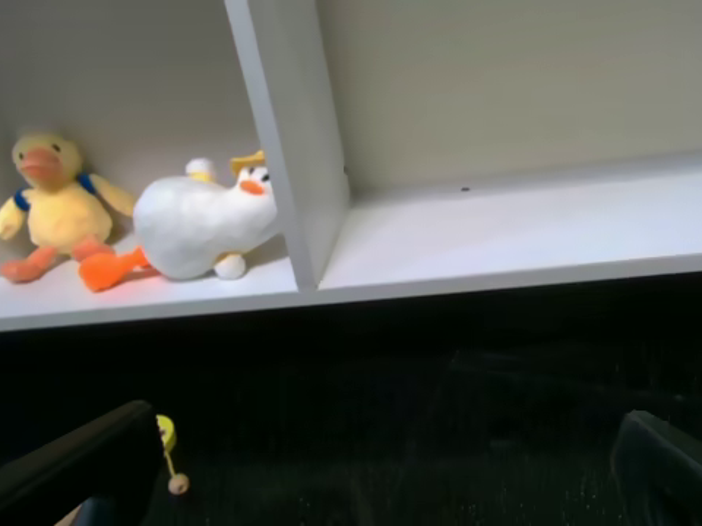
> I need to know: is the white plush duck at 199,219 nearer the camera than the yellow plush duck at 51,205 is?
yes
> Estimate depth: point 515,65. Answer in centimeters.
40.1
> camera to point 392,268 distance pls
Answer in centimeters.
32.4
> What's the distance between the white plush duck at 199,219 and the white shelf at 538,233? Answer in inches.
9.4
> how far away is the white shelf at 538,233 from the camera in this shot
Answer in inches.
13.0
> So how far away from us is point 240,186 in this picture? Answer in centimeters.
34.8
